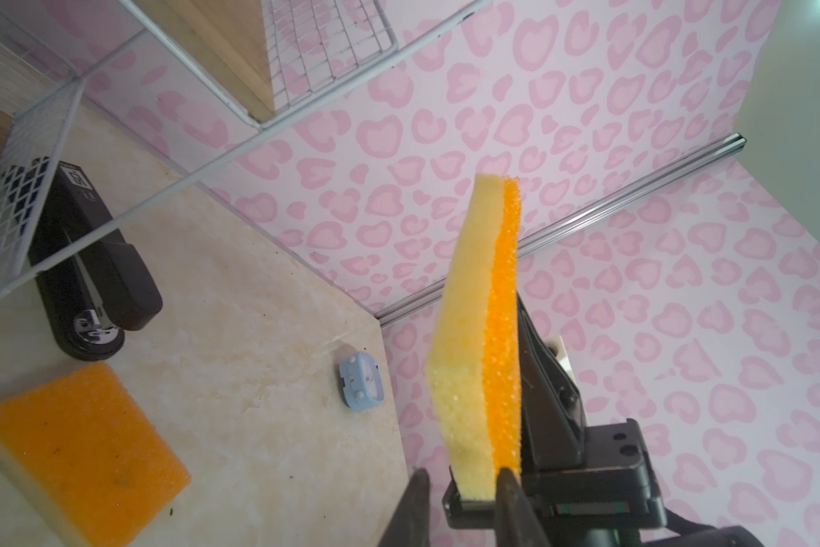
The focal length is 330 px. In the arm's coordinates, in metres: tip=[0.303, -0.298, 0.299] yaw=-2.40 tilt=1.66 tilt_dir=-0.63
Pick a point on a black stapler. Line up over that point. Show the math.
Black stapler: at (102, 298)
Going straight down, the gripper lands: left of the image
Offset right in the image ≈ -0.127 m (as if seen from straight overhead; perspective puts the point's pixel right of the landing spot)
Offset up in the image ≈ 0.175 m
Image right, in the arm's axes = (cos(yaw), sin(yaw)) = (cos(-2.40), sin(-2.40)) = (-0.737, -0.675)
Image up, in the arm's axes = (-sin(yaw), cos(yaw)) = (0.675, -0.737)
Move = offset right × image right + offset up × image up = -0.127 × (-0.737, -0.675) + 0.175 × (0.675, -0.737) = (0.212, -0.043) m
Target = tip + move = (0.303, -0.298) + (0.212, -0.043) = (0.515, -0.341) m
Distance to move = √(0.212² + (-0.043)²) = 0.216 m
Lined up to begin with (within 0.02 m)? 0.216 ≥ 0.02, so no
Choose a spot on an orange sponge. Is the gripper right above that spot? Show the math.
Orange sponge: at (85, 456)
Going straight down, the gripper lands: left of the image
Offset right in the image ≈ -0.036 m (as if seen from straight overhead; perspective puts the point's pixel right of the landing spot)
Offset up in the image ≈ 0.122 m
Image right, in the arm's axes = (cos(yaw), sin(yaw)) = (cos(-2.40), sin(-2.40)) = (-0.737, -0.675)
Image up, in the arm's axes = (-sin(yaw), cos(yaw)) = (0.675, -0.737)
Move = offset right × image right + offset up × image up = -0.036 × (-0.737, -0.675) + 0.122 × (0.675, -0.737) = (0.109, -0.066) m
Target = tip + move = (0.303, -0.298) + (0.109, -0.066) = (0.412, -0.364) m
Distance to move = √(0.109² + (-0.066)²) = 0.127 m
Lined up (within 0.02 m)? 0.127 ≥ 0.02, so no
